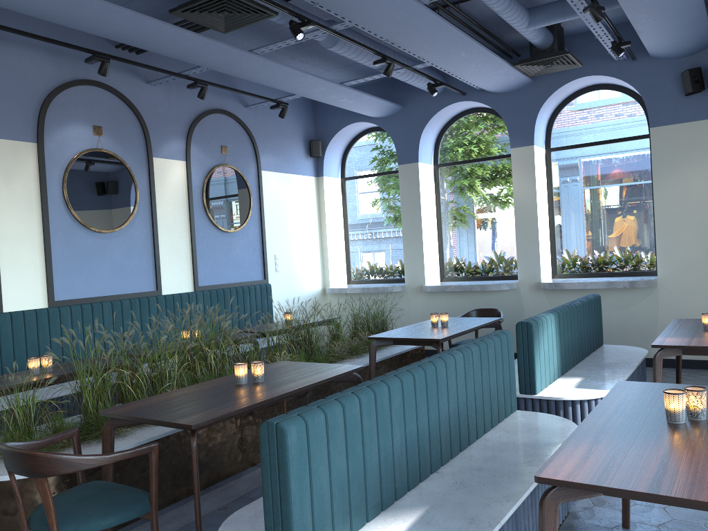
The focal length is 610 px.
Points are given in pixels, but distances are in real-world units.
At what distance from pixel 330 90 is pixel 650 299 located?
438 centimetres

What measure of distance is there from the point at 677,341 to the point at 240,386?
2.90 m

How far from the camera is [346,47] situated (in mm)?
6208

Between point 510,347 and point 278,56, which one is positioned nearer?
point 510,347

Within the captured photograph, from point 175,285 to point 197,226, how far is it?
782 millimetres

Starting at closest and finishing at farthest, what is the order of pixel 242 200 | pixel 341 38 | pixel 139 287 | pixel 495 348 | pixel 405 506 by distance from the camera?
pixel 405 506
pixel 495 348
pixel 341 38
pixel 139 287
pixel 242 200

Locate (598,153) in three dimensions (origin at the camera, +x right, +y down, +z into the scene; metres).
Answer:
(3.03, -1.39, 7.61)

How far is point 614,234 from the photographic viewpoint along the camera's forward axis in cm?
755

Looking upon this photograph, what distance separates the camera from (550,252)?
797 centimetres

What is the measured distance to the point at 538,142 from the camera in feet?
25.3

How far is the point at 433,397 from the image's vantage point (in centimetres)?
283

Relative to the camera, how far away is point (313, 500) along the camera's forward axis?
6.72ft

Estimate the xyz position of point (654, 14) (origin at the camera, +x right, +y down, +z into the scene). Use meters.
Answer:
(2.59, -2.16, 5.29)

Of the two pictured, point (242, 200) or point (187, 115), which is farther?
point (242, 200)

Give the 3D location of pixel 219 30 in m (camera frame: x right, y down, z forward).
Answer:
(-1.15, -2.01, 5.22)

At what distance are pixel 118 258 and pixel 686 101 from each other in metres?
6.27

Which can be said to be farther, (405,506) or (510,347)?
(510,347)

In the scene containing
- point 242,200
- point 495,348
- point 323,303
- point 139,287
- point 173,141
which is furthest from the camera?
point 323,303

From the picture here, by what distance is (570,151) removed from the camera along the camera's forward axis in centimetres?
779

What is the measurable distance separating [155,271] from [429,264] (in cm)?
373

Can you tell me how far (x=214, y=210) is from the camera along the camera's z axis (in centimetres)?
752

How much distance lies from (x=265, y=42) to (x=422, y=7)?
2451 mm

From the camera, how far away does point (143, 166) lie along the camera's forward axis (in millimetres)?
6677
